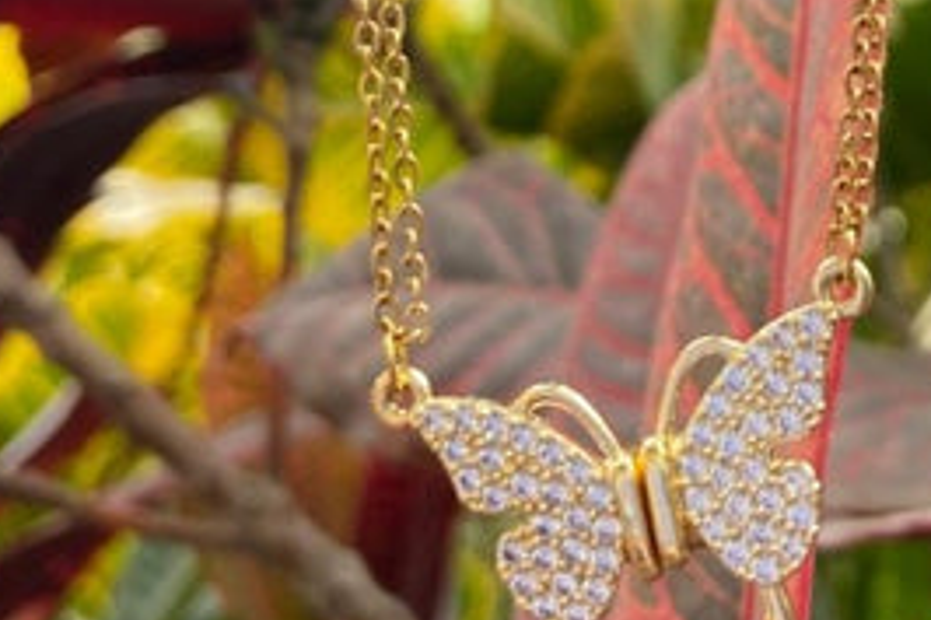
The real-world width of the butterfly right wing at pixel column 544, row 499 is close to 7 millimetres.
The distance from the camera to the butterfly right wing at pixel column 544, row 499 is 197 millimetres.
